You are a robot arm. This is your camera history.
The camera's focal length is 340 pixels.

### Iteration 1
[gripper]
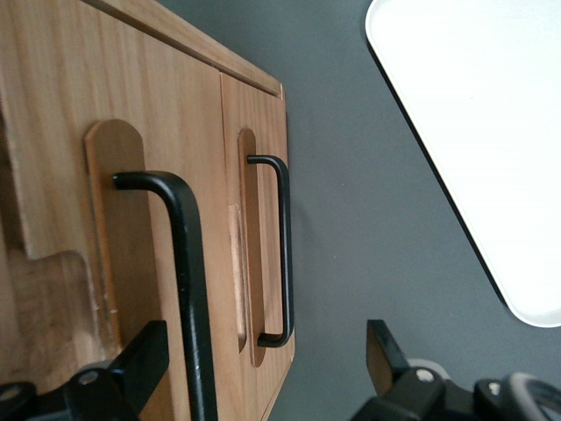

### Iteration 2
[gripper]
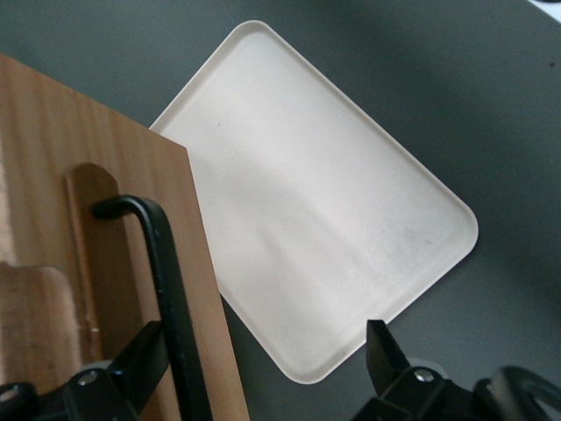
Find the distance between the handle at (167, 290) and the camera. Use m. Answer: 0.134
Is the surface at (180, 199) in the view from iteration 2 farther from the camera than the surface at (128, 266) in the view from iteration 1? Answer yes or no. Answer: yes
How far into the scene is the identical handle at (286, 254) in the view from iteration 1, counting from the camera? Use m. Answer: 0.281
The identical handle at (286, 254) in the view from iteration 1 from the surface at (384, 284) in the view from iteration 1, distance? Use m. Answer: 0.172
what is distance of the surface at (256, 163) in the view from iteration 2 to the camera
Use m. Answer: 0.418
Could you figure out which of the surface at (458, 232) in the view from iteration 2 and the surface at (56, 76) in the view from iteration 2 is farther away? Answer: surface at (56, 76) in the view from iteration 2
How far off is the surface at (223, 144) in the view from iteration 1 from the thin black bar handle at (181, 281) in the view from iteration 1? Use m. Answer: 0.129
